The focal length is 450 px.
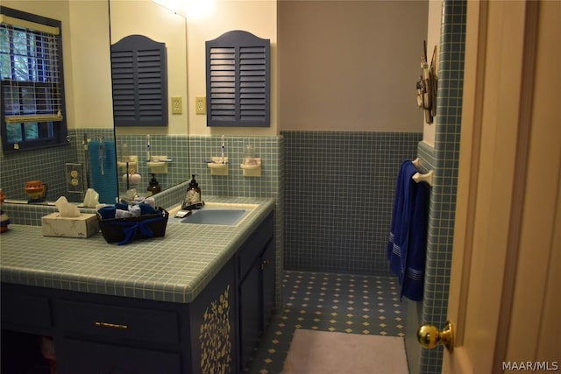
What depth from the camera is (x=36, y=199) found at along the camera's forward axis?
2.14 m

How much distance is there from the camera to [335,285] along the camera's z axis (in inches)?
144

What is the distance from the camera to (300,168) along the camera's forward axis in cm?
381

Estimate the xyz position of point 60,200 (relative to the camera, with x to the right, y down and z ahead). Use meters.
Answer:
(-1.00, 0.06, 2.02)

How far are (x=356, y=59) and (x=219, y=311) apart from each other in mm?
2471

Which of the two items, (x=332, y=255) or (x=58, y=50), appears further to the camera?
(x=332, y=255)

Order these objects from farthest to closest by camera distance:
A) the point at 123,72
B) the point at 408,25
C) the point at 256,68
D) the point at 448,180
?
the point at 408,25, the point at 256,68, the point at 123,72, the point at 448,180

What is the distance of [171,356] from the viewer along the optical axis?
1.60 metres

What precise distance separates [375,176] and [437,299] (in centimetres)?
193

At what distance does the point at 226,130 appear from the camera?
2.94 m

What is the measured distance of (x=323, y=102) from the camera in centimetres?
371

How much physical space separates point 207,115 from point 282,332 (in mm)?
1505

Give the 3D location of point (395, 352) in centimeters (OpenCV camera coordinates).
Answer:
(69, 100, 268)

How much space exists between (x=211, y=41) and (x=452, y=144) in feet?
5.71

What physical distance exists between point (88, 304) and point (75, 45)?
1196 millimetres

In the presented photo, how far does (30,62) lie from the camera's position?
197 cm

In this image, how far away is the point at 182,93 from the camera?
2879 mm

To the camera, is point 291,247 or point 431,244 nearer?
point 431,244

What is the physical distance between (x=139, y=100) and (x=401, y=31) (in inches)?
84.9

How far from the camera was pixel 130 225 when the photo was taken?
1980 mm

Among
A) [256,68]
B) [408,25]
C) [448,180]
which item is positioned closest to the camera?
[448,180]

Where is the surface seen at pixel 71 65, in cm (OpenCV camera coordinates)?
(-97, -57, 208)

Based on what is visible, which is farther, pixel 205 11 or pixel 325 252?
pixel 325 252
